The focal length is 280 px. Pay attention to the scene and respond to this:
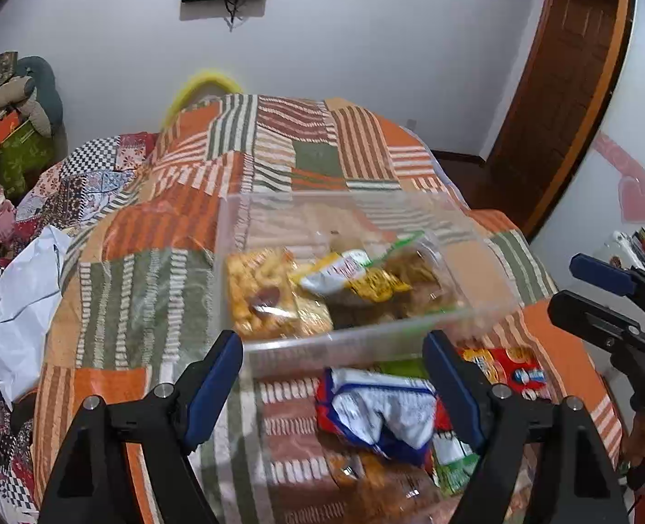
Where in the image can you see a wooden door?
[556,102]

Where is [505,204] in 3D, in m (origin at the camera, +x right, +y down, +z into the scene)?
(1.367, -0.429, 1.743)

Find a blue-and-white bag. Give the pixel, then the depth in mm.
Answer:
(379,412), 149 mm

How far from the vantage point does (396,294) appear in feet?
0.73

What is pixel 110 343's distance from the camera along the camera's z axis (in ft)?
0.70

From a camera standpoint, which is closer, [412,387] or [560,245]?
[412,387]

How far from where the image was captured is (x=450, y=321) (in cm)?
19.7

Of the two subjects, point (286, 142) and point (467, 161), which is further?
point (467, 161)

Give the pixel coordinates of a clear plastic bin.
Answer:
[379, 330]

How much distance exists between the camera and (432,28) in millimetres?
1137

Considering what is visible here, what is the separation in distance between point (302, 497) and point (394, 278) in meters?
0.19

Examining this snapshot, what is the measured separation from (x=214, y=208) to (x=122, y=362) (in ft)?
0.85

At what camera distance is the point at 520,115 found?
1.51 m

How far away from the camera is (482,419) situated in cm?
6.0

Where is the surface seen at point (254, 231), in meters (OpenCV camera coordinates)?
(-0.082, -0.037, 0.328)

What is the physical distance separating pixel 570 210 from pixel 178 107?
6.554 feet

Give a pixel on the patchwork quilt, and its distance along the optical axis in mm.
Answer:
(151,285), 243 mm

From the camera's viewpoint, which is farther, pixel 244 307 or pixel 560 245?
pixel 560 245

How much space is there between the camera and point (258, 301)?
0.616 ft

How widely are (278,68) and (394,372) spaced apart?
4.926ft

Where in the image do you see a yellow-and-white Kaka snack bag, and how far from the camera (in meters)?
[347,278], 0.212 meters

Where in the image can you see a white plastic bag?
(18, 294)

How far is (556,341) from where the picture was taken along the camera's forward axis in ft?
0.85
